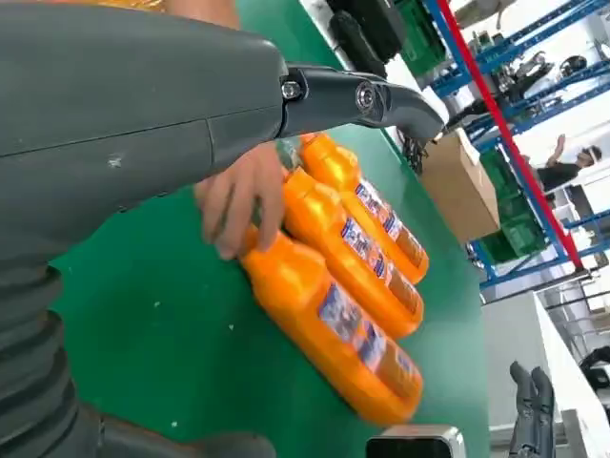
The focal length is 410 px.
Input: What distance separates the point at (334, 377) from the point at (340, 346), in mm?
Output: 41
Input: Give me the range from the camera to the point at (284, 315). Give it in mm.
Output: 385
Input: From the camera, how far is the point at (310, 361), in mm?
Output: 430
